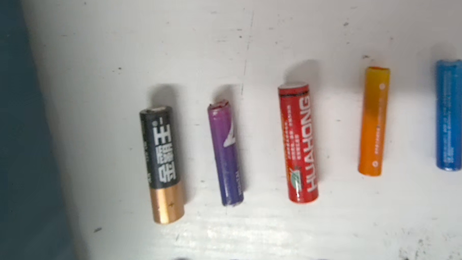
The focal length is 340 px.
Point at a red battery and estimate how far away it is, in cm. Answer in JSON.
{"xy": [294, 93], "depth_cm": 13.7}
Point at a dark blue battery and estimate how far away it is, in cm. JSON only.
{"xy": [447, 67], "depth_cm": 13.6}
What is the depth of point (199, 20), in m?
0.15
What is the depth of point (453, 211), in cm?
15.2
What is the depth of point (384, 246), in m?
0.16
